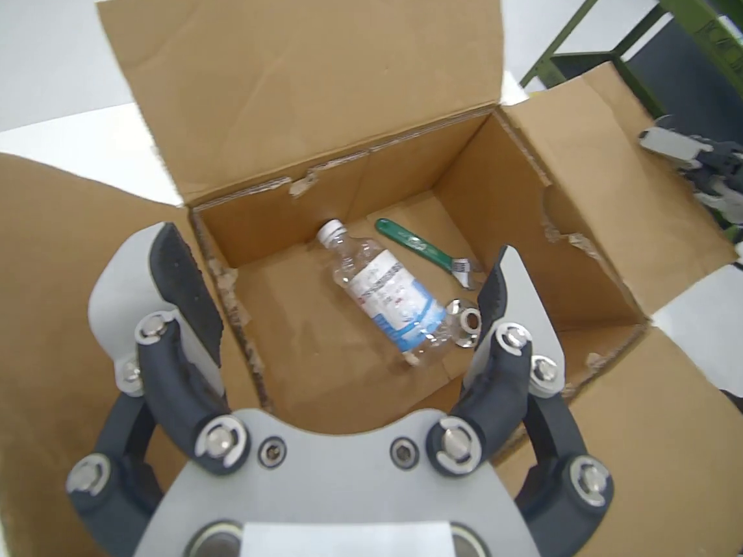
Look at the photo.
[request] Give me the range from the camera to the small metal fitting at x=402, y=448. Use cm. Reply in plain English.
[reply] It's 5.9 cm away.
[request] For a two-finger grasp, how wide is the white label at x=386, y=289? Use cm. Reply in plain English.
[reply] The white label at x=386, y=289: about 5.8 cm.
